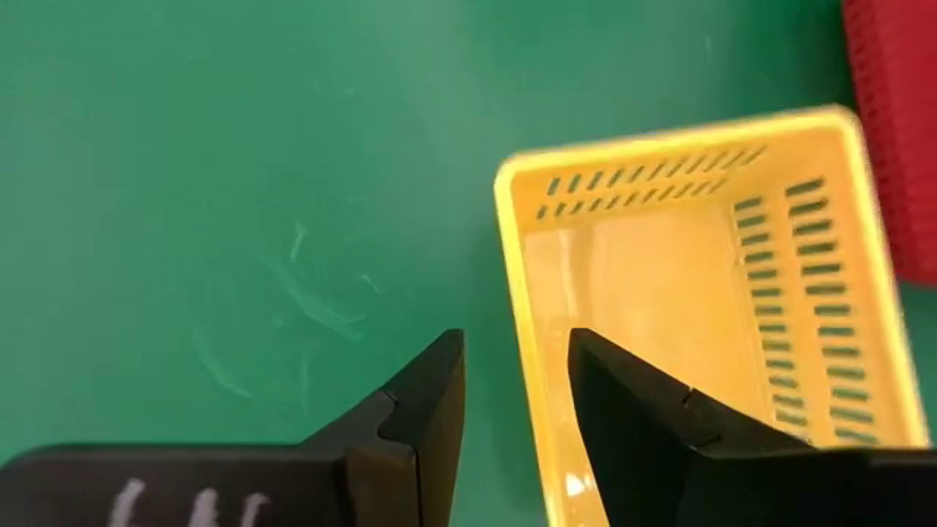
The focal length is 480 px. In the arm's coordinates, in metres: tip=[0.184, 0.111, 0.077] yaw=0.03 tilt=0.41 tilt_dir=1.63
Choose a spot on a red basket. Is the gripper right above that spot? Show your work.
Red basket: at (889, 24)
Going straight down, the gripper lands at: (501, 322)
Error right in the image: about 0.144 m
Error up in the image: about 0.113 m
Image right, in the arm's axes = (cos(yaw), sin(yaw)) = (cos(0.03), sin(0.03)) = (1.000, 0.030)
Image up, in the arm's axes = (-sin(yaw), cos(yaw)) = (-0.030, 1.000)
Move = error right * image right + error up * image up = 0.144 * (1.000, 0.030) + 0.113 * (-0.030, 1.000) = (0.141, 0.117) m
Target = tip + move = (0.184, 0.111) + (0.141, 0.117) = (0.325, 0.228) m
Distance to move = sqrt(0.141^2 + 0.117^2) = 0.183 m
Lined up (within 0.02 m)? 0.183 >= 0.02, so no
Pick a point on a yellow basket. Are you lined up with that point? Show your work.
Yellow basket: at (694, 242)
Going straight down, the gripper lands at: (501, 322)
Error right in the image: about 0.079 m
Error up in the image: about 0.033 m
Image right, in the arm's axes = (cos(yaw), sin(yaw)) = (cos(0.03), sin(0.03)) = (1.000, 0.030)
Image up, in the arm's axes = (-sin(yaw), cos(yaw)) = (-0.030, 1.000)
Move = error right * image right + error up * image up = 0.079 * (1.000, 0.030) + 0.033 * (-0.030, 1.000) = (0.078, 0.035) m
Target = tip + move = (0.184, 0.111) + (0.078, 0.035) = (0.262, 0.146) m
Distance to move = sqrt(0.078^2 + 0.035^2) = 0.085 m
Lined up (within 0.02 m)? 0.085 >= 0.02, so no
